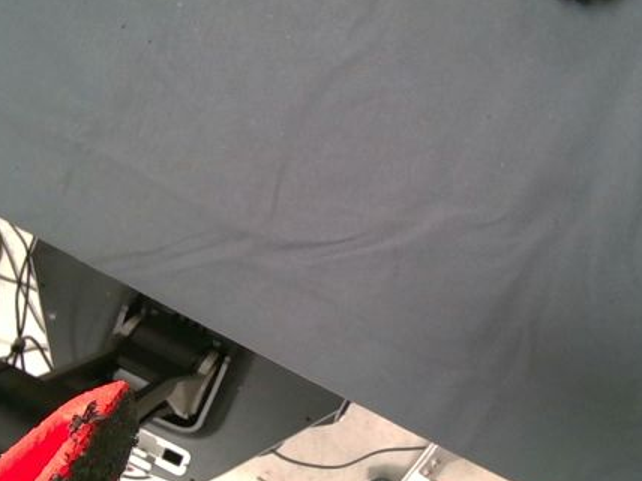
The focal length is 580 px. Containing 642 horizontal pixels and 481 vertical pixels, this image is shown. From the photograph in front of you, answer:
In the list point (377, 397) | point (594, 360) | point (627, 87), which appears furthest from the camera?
point (377, 397)

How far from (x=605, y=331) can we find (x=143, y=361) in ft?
2.396

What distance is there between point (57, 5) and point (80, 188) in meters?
0.101

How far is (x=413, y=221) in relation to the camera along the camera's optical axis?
32.1cm

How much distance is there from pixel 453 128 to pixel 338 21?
8.3 cm

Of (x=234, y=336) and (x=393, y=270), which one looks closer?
(x=393, y=270)

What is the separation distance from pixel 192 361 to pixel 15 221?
1.974ft

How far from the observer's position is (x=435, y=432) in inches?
13.60

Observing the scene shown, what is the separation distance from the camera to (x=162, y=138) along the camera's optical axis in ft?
1.091

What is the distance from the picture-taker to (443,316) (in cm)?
32.9

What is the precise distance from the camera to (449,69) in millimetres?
298

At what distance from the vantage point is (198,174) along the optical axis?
33.4cm

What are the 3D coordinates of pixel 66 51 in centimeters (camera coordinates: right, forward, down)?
(-14.2, 32.9, -10.6)

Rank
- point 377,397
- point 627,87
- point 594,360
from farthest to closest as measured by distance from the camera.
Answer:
point 377,397 → point 594,360 → point 627,87

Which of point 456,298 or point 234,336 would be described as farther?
point 234,336

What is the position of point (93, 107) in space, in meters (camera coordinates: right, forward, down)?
(-0.129, 0.334, -0.076)

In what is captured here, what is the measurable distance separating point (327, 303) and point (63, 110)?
0.616ft

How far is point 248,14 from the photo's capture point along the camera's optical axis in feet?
1.020

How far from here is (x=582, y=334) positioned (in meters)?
0.317

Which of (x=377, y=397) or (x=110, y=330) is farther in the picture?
(x=110, y=330)

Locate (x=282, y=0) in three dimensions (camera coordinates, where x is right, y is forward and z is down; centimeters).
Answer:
(-2.0, 30.6, -12.7)

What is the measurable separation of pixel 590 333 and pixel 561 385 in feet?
0.116

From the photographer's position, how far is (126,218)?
34.7 centimetres
